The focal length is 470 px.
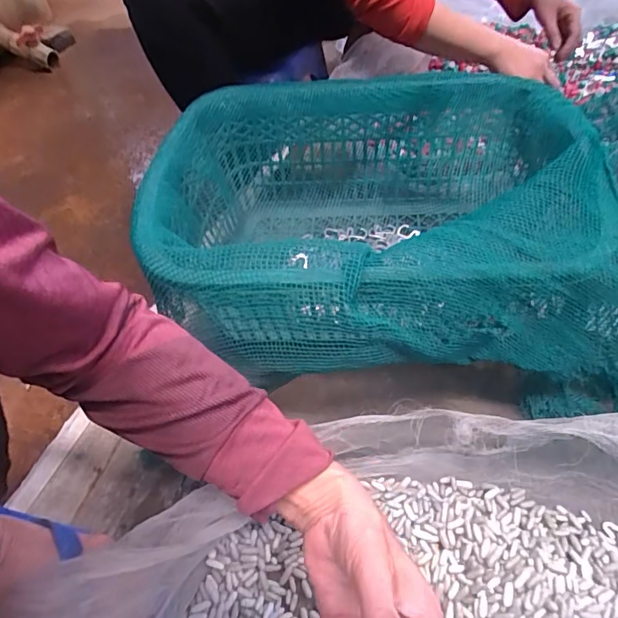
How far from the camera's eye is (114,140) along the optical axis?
1.21 m

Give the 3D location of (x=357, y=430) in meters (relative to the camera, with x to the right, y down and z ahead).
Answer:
(0.043, 0.107, 0.409)

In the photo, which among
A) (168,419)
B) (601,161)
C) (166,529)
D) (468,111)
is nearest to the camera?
(168,419)

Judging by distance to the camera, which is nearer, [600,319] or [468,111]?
[600,319]

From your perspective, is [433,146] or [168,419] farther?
[433,146]

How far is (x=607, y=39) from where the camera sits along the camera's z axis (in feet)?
3.23

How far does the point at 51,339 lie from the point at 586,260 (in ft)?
1.31

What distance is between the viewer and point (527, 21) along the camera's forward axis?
104.0 cm

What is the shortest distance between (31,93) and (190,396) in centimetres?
156.2

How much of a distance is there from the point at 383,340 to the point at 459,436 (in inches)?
4.06

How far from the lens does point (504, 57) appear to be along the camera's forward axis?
2.491 ft

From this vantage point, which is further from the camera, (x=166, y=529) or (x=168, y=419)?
(x=166, y=529)

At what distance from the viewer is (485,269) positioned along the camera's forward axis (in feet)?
1.28

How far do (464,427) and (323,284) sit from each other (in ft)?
0.56

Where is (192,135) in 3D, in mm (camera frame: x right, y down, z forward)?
(-136, -202, 568)

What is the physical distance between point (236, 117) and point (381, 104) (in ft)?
0.62

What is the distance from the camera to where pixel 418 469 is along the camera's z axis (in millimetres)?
439

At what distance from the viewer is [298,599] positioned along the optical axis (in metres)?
0.39

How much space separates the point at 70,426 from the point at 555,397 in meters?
0.51

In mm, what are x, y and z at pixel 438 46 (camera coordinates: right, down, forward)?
(206, -414, 755)

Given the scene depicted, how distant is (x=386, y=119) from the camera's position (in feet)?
2.06

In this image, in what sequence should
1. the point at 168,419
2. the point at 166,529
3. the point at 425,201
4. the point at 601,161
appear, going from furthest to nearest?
the point at 425,201, the point at 601,161, the point at 166,529, the point at 168,419

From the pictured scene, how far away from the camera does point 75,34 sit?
163.3 cm
